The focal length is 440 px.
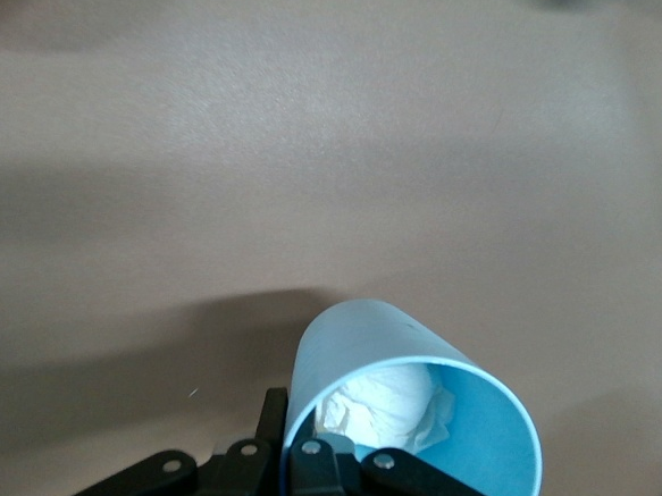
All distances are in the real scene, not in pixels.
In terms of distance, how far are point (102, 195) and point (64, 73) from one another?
4.6 centimetres

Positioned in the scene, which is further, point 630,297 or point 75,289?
point 630,297

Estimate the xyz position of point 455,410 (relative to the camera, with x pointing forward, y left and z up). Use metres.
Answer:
(0.179, -0.051, -0.066)

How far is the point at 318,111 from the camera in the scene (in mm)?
200

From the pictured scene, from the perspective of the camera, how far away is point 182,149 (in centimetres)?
18.0

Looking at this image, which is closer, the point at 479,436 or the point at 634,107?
the point at 479,436

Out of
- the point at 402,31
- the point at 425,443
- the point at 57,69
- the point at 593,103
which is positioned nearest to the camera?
the point at 57,69

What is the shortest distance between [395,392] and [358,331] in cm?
4.7

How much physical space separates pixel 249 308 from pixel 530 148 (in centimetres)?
18.1

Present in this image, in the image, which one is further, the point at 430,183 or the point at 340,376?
the point at 430,183

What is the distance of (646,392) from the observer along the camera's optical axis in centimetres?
35.2

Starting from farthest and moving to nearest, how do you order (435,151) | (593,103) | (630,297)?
(630,297) > (593,103) > (435,151)

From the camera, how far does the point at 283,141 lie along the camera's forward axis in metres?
0.196

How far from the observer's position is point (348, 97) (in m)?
0.204

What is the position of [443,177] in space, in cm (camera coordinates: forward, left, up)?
(23.4, -5.9, 3.7)

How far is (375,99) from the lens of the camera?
20.9 centimetres

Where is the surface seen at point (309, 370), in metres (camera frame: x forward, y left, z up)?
(0.144, 0.007, -0.040)

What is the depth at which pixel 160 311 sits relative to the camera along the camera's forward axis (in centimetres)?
19.1

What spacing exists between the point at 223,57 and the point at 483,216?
0.524ft

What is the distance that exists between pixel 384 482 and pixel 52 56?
0.177m

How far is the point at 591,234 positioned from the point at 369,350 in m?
0.223

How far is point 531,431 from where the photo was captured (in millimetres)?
137

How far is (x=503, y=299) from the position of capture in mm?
270
